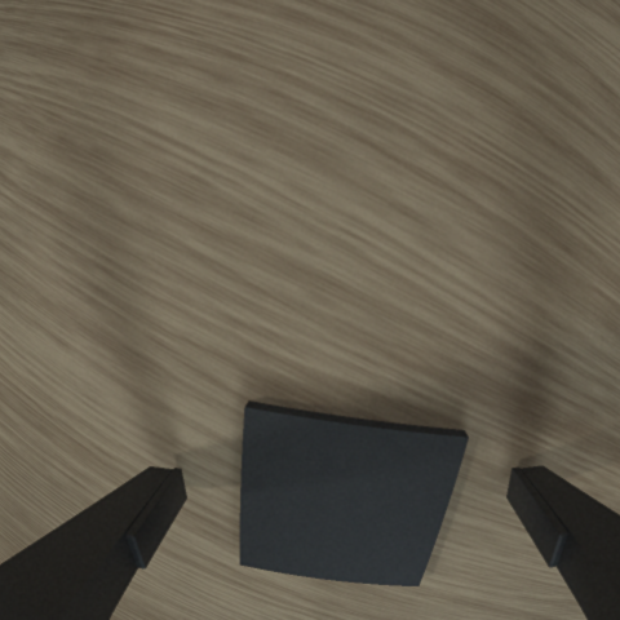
distance from camera to the tile located at [344, 495]? In m, please.
0.092 meters.
